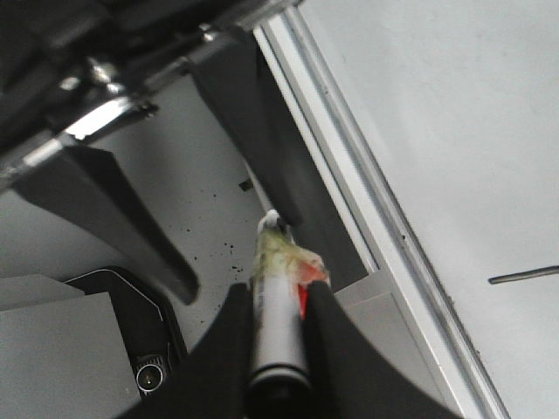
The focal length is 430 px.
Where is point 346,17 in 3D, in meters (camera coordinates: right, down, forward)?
(0.041, -0.118, 0.276)

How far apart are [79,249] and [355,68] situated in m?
1.047

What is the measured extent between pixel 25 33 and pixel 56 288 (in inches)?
34.81

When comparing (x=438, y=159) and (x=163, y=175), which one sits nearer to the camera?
(x=438, y=159)

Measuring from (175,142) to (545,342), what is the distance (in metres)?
1.183

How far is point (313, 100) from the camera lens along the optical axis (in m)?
0.375

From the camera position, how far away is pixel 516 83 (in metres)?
0.173

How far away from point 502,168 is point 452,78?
48mm

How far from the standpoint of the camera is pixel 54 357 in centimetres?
65.1

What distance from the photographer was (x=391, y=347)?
0.431 m

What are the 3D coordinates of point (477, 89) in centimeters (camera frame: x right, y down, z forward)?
(8.7, -5.0, 19.3)

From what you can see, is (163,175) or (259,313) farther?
(163,175)

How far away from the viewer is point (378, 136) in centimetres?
28.8

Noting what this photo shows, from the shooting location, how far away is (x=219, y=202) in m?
1.231

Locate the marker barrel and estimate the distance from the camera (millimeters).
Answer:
(279, 322), 97 millimeters

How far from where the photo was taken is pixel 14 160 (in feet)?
0.498

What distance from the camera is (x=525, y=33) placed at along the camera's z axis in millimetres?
162
